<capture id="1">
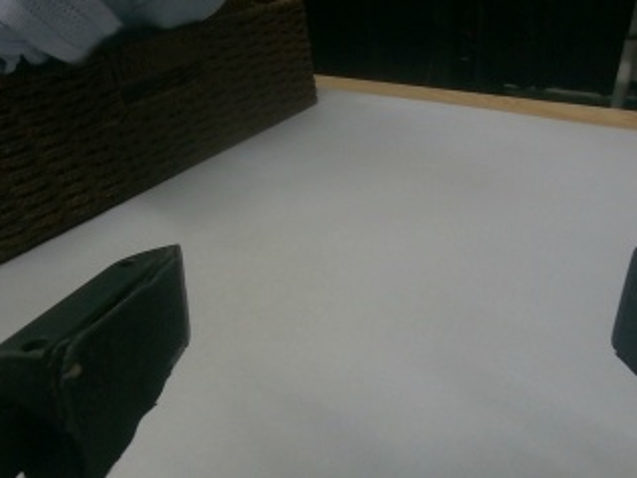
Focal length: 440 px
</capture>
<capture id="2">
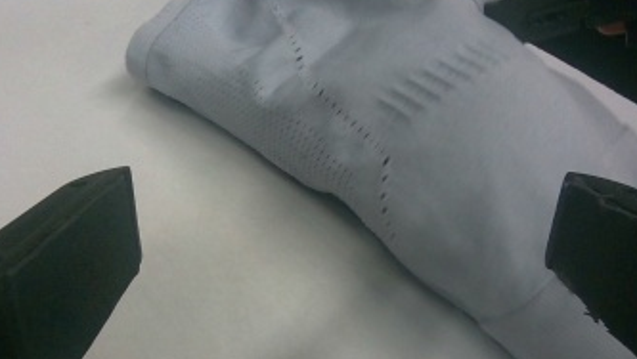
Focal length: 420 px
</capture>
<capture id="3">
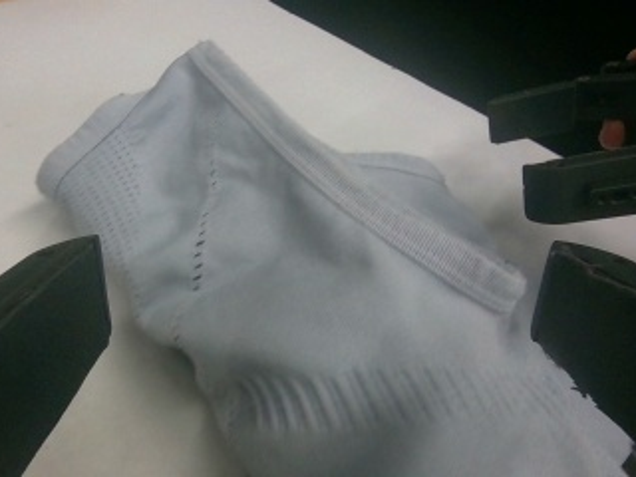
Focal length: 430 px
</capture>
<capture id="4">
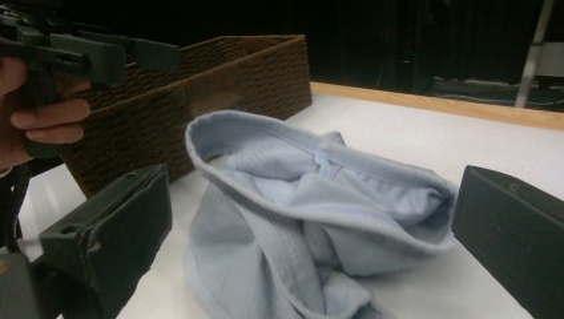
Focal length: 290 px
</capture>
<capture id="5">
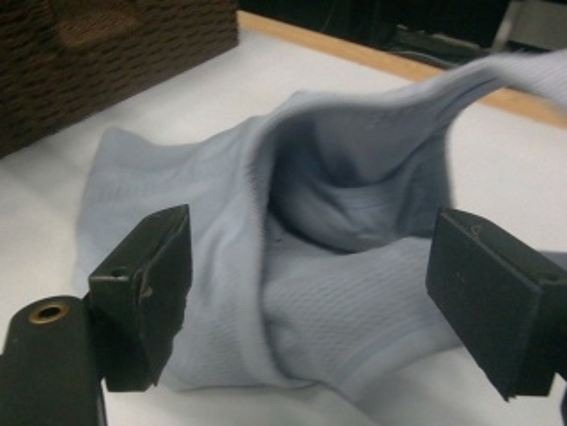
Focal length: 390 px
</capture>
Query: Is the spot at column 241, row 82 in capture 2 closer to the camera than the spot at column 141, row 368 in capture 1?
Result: no
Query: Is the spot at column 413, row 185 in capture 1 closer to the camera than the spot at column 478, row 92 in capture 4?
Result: yes
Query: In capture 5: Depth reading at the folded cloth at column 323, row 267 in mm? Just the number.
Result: 164
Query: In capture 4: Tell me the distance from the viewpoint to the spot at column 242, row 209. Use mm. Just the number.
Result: 186
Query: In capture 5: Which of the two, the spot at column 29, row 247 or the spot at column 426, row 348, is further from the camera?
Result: spot at column 29, row 247
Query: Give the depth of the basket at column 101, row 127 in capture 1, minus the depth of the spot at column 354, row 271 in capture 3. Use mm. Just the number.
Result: 223
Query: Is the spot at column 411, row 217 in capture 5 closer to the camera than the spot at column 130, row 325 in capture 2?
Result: no
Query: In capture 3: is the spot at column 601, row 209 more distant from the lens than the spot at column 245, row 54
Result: no
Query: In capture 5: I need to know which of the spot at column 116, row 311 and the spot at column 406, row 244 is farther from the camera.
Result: spot at column 406, row 244
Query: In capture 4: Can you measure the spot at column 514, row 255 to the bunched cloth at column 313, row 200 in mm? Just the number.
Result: 109
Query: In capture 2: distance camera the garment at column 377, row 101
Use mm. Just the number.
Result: 175
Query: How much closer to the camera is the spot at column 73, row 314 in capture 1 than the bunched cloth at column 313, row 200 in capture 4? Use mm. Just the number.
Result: 101
